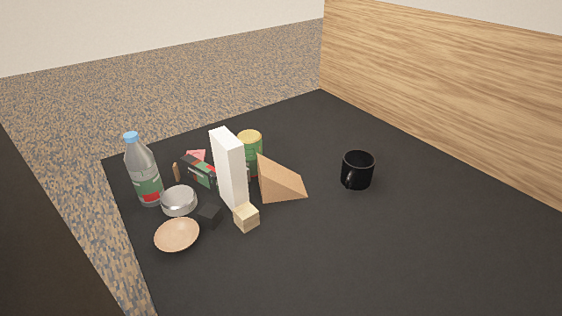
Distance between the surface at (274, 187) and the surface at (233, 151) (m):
0.169 meters
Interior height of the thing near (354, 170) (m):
0.073 meters
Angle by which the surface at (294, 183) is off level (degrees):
39°
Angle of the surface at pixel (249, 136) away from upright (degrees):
89°
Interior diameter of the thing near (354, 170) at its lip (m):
0.077 meters
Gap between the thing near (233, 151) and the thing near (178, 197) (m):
0.058 meters
